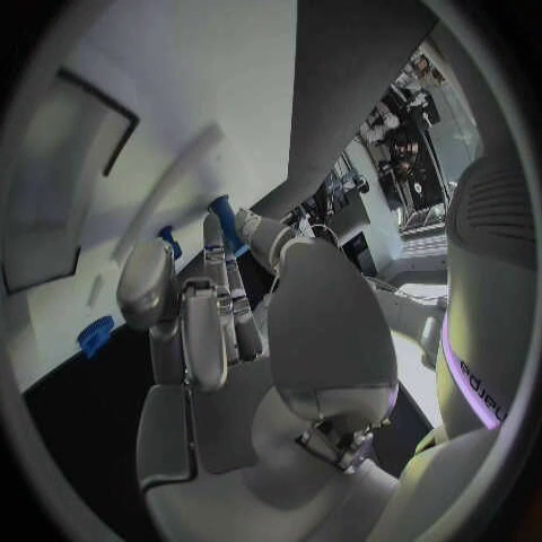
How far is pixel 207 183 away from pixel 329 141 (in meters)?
0.182

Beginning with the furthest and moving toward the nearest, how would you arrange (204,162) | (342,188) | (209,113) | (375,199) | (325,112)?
1. (375,199)
2. (342,188)
3. (325,112)
4. (204,162)
5. (209,113)

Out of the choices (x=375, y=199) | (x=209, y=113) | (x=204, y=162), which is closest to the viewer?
(x=209, y=113)

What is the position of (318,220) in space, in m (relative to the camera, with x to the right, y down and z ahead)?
(0.252, -0.190, 0.693)

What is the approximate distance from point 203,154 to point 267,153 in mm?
64

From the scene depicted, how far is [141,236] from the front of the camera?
8.4cm

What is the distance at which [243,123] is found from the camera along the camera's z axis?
73mm

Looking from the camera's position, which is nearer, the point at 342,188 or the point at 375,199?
the point at 342,188

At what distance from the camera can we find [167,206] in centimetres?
8.3

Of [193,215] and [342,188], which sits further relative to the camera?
[342,188]

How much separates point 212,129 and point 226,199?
6.6 centimetres

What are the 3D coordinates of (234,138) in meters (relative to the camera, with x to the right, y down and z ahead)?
(-0.019, -0.065, 0.079)

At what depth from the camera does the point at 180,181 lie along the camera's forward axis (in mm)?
74

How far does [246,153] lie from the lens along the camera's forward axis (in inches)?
3.92

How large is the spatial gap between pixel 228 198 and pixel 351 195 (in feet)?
5.306

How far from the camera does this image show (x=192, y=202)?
10.1 cm

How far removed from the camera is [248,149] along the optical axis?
9.8 cm

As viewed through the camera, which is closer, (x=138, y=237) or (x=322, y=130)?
(x=138, y=237)

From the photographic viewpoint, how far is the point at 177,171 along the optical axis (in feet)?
0.222

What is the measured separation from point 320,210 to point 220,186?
25.46 inches

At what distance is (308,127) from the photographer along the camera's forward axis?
0.118 m

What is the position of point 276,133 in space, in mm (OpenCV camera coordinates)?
(8, -85, 101)
